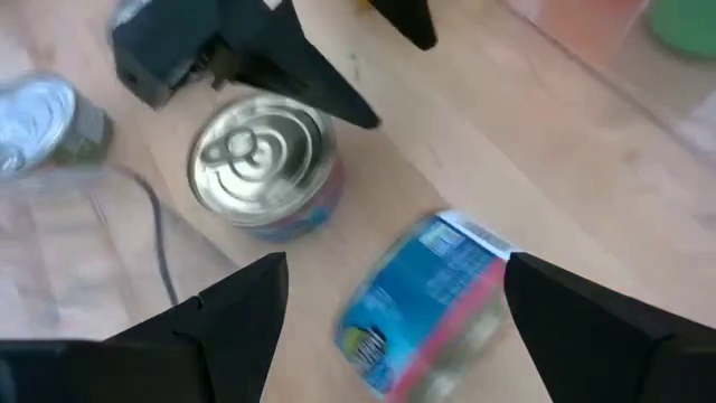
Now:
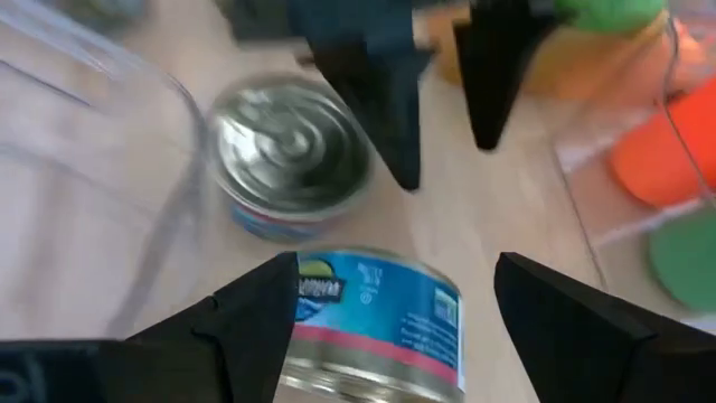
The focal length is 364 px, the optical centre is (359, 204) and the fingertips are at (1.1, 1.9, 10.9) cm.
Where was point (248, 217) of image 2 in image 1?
[267, 232]
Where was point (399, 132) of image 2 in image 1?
[321, 87]
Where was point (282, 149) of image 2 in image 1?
[256, 162]
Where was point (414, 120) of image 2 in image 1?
[325, 67]
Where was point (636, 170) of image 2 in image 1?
out of view
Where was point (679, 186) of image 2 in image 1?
out of view
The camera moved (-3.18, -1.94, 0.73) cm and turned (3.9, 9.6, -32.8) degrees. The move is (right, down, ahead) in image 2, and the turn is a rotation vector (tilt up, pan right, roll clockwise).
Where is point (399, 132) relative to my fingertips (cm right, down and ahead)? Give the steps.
Match in image 1: (321, 87)
Lens distortion: small
Without the rotation = (321, 87) rotated by (-3.9, -9.6, 32.8) degrees = (326, 92)
Shift in x = 326 − 399 = -73 px
Pixels from centre = 326 − 359 = -33 px
Depth = (focal length × move right − pixels from centre × move ahead) ÷ shift = (364 × (-3.18) − (-33) × 0.73) ÷ (-73) = (-1157.52 − (-24.09)) ÷ (-73) = -1133.43 ÷ (-73) = 15.5 cm
Right of the camera = (x − centre x) × depth ÷ focal length = (399 − 359) × 15.5 ÷ 364 = 1.7 cm
Down from the camera = (y − centre y) × depth ÷ focal length = (132 − 204) × 15.5 ÷ 364 = -3.1 cm
Offset = (right, down, depth) − fingertips = (1.7, -3.1, 15.5) − (1.1, 1.9, 10.9) = (0.6, -5.0, 4.6) cm
Between the fingers? no
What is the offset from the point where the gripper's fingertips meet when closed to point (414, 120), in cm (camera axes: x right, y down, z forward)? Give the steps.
Match in image 1: (325, 67)
Lens distortion: small
Without the rotation = (325, 67) rotated by (-3.9, -9.6, 32.8) degrees = (340, 79)
Shift in x = 340 − 414 = -74 px
Pixels from centre = 340 − 359 = -19 px
Depth = (focal length × move right − pixels from centre × move ahead) ÷ shift = (364 × (-3.18) − (-19) × 0.73) ÷ (-74) = (-1157.52 − (-13.87)) ÷ (-74) = -1143.65 ÷ (-74) = 15.5 cm
Right of the camera = (x − centre x) × depth ÷ focal length = (414 − 359) × 15.5 ÷ 364 = 2.3 cm
Down from the camera = (y − centre y) × depth ÷ focal length = (120 − 204) × 15.5 ÷ 364 = -3.6 cm
Offset = (right, down, depth) − fingertips = (2.3, -3.6, 15.5) − (1.1, 1.9, 10.9) = (1.2, -5.5, 4.6) cm
Between the fingers? no
